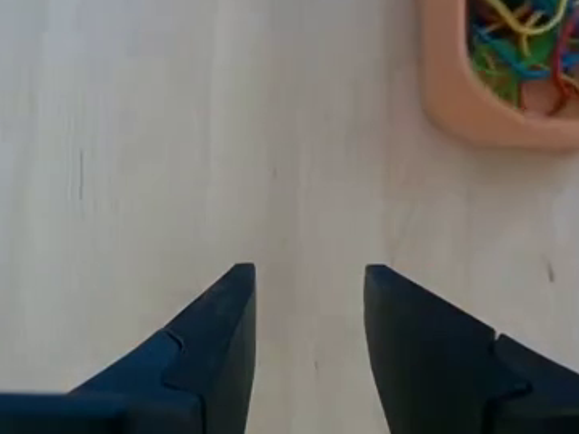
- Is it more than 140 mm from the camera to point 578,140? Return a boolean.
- True
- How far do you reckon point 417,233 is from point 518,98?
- 91 mm.
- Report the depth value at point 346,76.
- 284 mm.
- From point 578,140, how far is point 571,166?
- 43 mm.
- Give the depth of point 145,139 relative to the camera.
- 268 mm.
